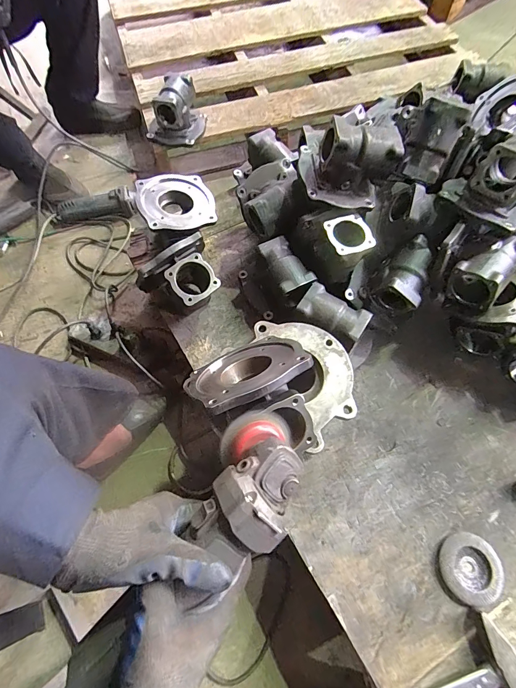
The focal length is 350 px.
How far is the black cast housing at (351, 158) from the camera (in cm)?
62.7
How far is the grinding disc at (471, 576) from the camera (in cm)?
53.9
